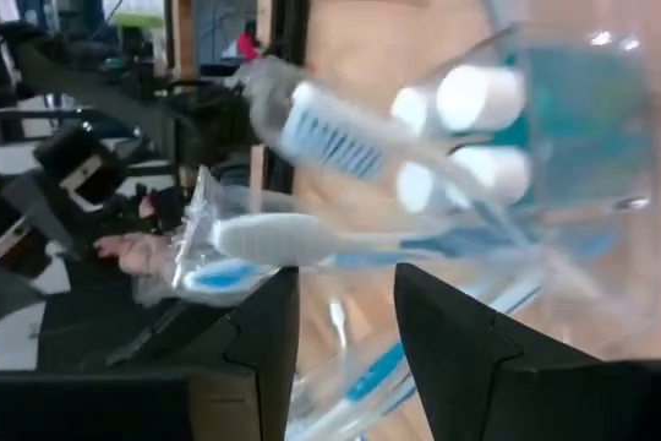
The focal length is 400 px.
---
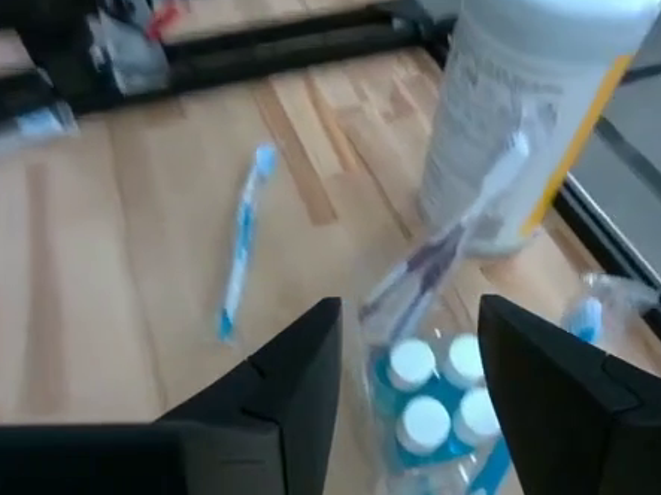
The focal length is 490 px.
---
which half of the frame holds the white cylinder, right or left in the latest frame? right
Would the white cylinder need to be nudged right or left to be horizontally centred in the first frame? left
